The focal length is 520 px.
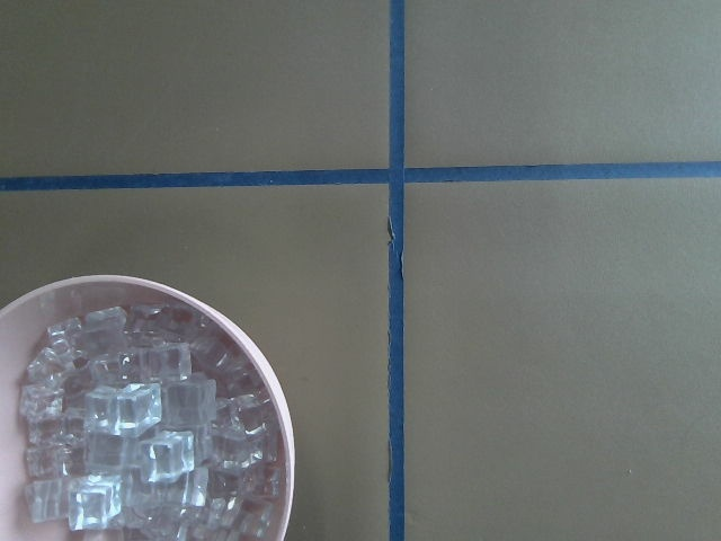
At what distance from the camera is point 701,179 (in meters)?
0.34

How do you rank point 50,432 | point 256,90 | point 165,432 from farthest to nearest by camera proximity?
point 256,90 → point 50,432 → point 165,432

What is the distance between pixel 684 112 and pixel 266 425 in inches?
13.15

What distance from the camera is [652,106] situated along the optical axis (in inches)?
13.58

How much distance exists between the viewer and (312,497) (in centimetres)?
35.8

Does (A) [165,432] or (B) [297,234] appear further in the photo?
(B) [297,234]

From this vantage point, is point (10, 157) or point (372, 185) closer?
point (372, 185)

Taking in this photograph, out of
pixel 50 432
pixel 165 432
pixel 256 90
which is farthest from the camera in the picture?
pixel 256 90

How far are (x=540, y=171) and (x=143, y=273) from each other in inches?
11.26

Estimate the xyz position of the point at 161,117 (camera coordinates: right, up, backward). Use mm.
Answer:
(-144, 109, -376)

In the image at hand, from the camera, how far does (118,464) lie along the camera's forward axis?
30.8 cm

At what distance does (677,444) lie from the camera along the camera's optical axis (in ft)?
1.11

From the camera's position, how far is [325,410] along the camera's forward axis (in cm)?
35.9

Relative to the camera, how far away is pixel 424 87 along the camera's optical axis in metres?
0.36

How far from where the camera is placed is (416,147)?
1.176ft

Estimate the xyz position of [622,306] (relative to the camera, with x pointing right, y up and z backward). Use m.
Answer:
(0.172, -0.025, -0.344)

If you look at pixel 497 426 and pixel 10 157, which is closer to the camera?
pixel 497 426

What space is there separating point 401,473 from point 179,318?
0.18m

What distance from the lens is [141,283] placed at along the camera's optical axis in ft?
0.89

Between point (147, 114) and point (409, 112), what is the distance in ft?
0.62

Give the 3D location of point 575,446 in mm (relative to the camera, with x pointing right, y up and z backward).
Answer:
(141, -118, -344)

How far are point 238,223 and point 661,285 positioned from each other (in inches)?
11.37

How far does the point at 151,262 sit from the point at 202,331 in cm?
9.0
